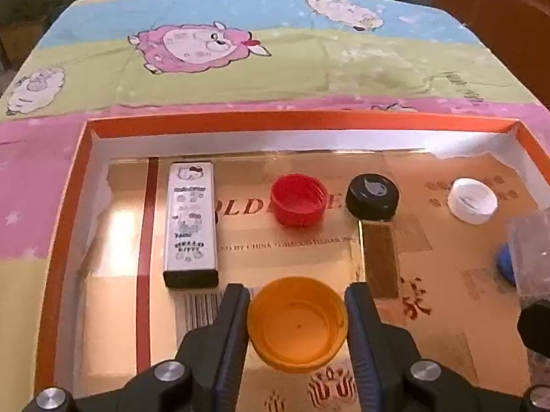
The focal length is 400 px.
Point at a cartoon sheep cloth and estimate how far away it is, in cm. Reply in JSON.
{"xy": [199, 43], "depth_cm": 35.0}
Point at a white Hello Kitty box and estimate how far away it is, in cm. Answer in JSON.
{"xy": [191, 222], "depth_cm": 18.7}
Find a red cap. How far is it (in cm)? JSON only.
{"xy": [298, 197], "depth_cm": 21.4}
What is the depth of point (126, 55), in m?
0.323
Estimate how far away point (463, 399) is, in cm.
6.8
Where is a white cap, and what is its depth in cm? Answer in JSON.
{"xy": [472, 199], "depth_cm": 22.7}
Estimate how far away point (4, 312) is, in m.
0.150
